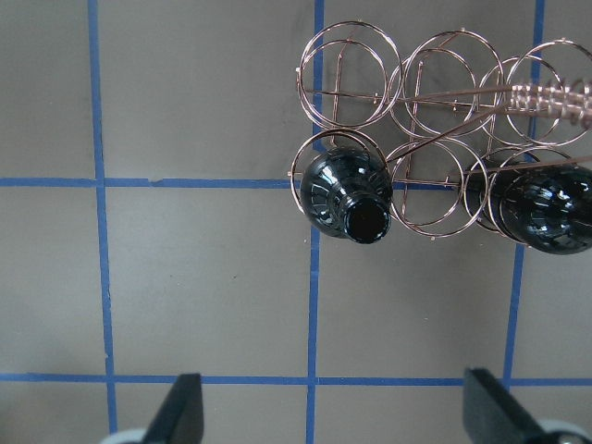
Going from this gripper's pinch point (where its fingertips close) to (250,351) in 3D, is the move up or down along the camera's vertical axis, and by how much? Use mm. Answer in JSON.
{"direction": "down", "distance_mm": 98}

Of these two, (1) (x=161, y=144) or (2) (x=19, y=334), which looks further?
(2) (x=19, y=334)

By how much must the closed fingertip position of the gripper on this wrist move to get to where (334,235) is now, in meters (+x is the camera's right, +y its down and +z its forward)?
(0.015, -0.047, 0.178)

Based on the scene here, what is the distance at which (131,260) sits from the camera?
1.621 ft

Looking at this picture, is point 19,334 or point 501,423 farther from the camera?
point 19,334

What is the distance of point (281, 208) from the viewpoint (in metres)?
0.486

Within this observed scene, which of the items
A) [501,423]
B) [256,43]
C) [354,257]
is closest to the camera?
[501,423]

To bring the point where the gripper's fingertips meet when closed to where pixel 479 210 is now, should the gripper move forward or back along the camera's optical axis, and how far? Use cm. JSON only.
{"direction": "forward", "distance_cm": 22.1}

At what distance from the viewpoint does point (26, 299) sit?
50.1 centimetres

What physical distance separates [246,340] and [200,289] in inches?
3.27

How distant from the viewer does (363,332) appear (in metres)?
0.509

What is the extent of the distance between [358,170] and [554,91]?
151mm

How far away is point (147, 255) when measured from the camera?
0.493m

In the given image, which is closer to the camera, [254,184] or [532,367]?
[254,184]

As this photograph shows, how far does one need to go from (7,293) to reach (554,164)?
22.97 inches

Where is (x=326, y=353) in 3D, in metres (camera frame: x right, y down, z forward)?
(0.029, 0.162, 0.513)

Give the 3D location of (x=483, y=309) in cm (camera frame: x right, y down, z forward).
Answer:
(21.5, 10.7, 50.5)

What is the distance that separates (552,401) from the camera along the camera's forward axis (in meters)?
0.524

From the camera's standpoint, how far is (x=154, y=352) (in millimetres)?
512

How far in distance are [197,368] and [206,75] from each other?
0.341 meters

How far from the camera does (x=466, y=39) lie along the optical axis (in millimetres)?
460

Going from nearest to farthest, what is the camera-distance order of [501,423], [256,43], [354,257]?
[501,423]
[256,43]
[354,257]

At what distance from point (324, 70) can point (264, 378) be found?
36.5 centimetres

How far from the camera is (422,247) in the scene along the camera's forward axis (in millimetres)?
493

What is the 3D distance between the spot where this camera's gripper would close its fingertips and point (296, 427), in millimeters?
418

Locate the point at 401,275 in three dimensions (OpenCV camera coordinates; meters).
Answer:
(0.117, 0.065, 0.498)

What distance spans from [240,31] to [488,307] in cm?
42.1
